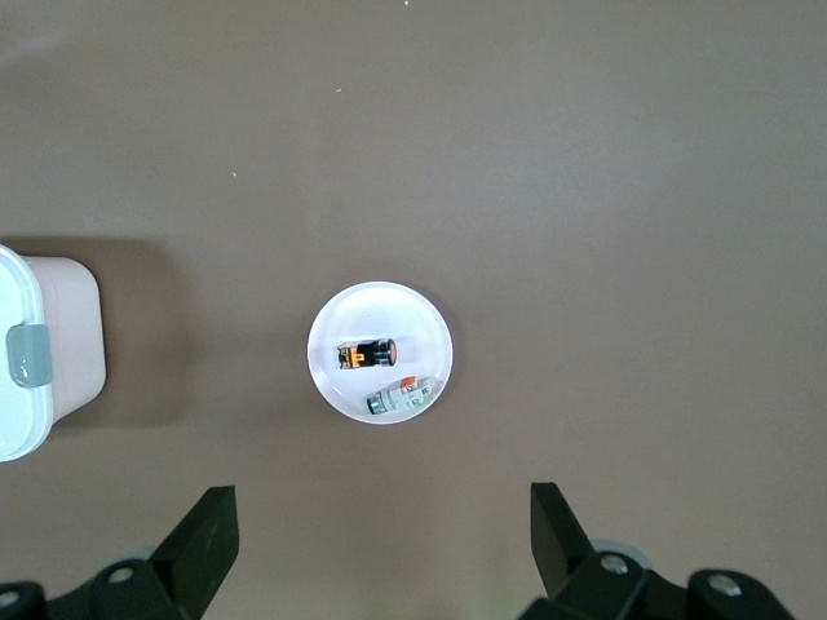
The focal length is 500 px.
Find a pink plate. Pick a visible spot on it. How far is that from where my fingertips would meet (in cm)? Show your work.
Where the fingertips would meet: at (383, 494), depth ≈ 16.4 cm
Pink plate: at (388, 309), depth ≈ 64.0 cm
Forward = object depth − fingertip depth = 64.0 − 16.4 = 47.6 cm
Right of the fingertips ≈ -2.5 cm
Down from the fingertips ≈ -6.3 cm
Distance = √(forward² + right² + down²) = √(47.6² + (-2.5)² + (-6.3)²) = 48.1 cm
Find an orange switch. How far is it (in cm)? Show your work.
Pixel: (367, 355)
Opposite edges: (339, 356), (396, 352)
Apparent span = √((396 − 339)² + (356 − 352)²) = 57 px
True span ≈ 7.1 cm
Depth = focal length × true span ÷ apparent span = 500 × 7.1 ÷ 57 = 62.3 cm
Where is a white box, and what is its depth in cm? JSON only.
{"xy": [58, 310], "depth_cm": 56.2}
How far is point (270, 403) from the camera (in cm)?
67.1
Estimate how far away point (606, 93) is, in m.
0.596
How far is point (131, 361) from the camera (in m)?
0.672
